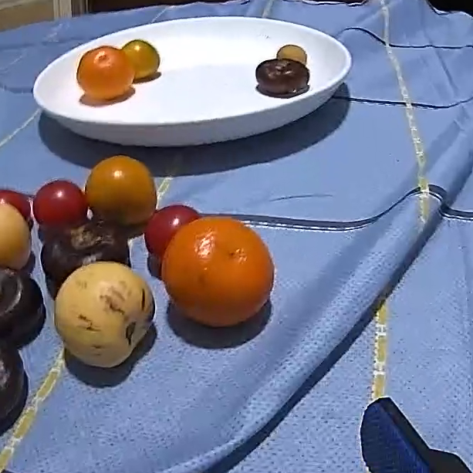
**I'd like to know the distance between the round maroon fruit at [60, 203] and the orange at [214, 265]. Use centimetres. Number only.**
10.6

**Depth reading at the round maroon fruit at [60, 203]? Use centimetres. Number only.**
24.8

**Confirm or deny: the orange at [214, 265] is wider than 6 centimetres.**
Nope.

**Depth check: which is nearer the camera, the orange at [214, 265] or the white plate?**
orange

